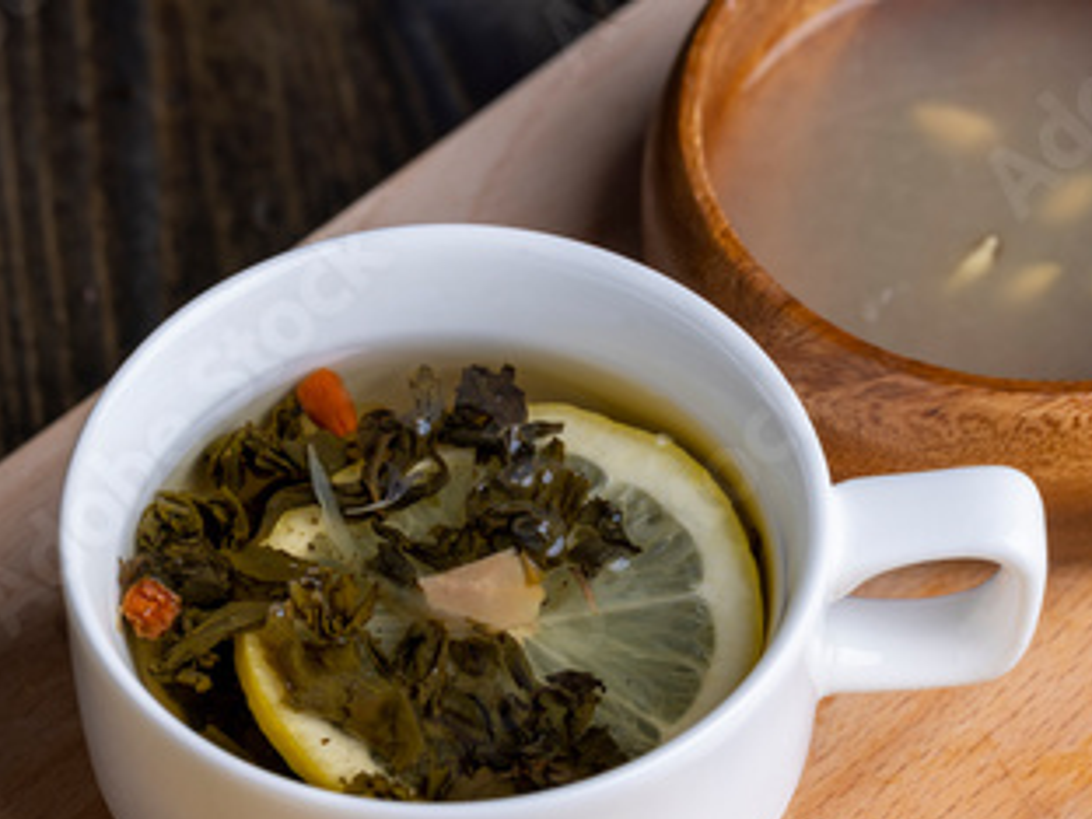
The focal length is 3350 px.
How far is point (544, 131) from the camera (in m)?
0.55
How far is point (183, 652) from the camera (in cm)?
44.8
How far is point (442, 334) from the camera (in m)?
0.48
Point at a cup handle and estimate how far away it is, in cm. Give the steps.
Location: (925, 540)
Opposite edges: (834, 691), (1020, 474)
Size in the image = sqrt((1020 - 834)^2 + (691 - 474)^2) = 286 px
Real size ≈ 3.8 cm
Distance from the camera = focal length * real size / size in the image = 3350 * 3.8 / 286 = 44.5 cm
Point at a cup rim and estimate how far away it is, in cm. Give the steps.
Location: (449, 813)
Opposite edges: (57, 526), (827, 526)
Size in the image = 827 - 57 = 770 px
Real size ≈ 10.0 cm
Distance from the camera = focal length * real size / size in the image = 3350 * 10.0 / 770 = 43.5 cm
